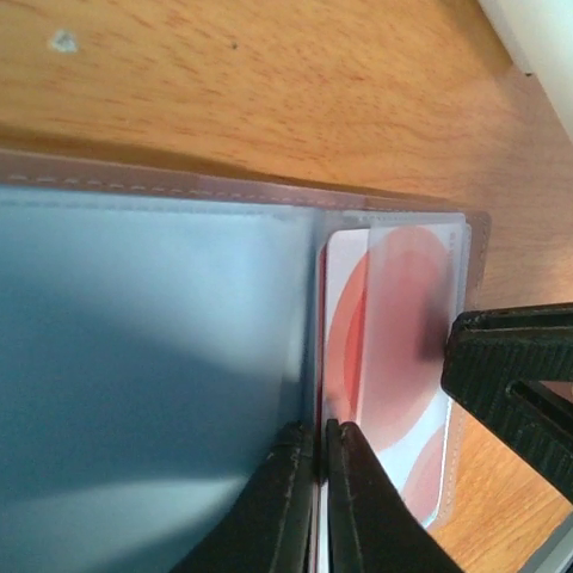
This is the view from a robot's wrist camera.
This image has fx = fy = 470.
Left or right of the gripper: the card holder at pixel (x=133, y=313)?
left
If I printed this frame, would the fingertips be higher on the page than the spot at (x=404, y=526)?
yes
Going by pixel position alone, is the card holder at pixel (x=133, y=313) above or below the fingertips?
above
